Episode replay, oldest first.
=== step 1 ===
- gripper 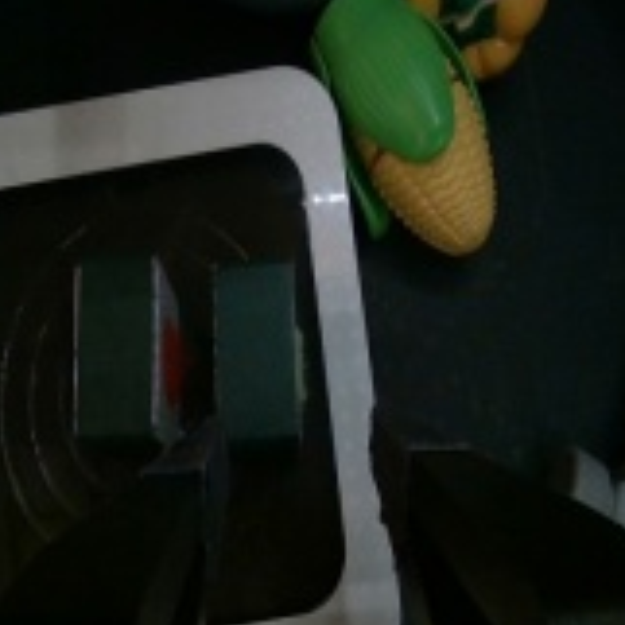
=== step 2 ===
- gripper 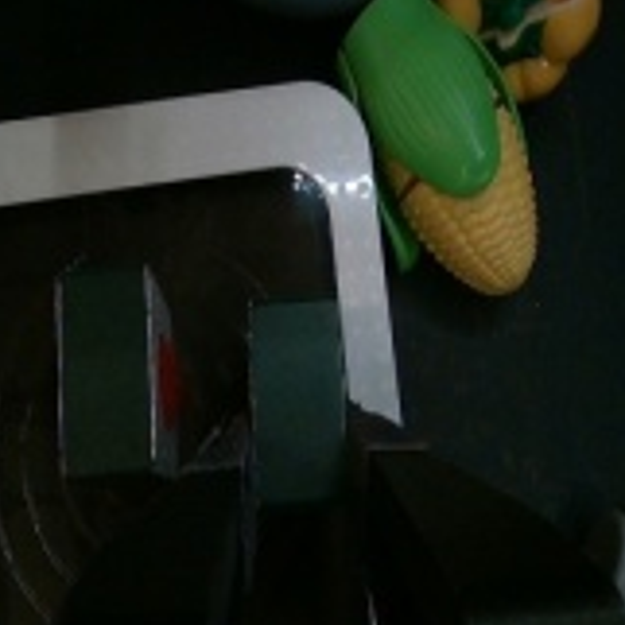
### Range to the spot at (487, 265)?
It's roughly 177 millimetres from the lens.

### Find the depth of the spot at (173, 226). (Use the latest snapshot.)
Roughly 182 millimetres from the viewpoint.

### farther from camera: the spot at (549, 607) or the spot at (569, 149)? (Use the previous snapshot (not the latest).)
Farther: the spot at (569, 149)

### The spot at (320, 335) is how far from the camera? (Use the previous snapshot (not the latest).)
195 millimetres, roughly.

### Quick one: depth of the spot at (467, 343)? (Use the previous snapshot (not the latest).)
Roughly 208 millimetres from the viewpoint.

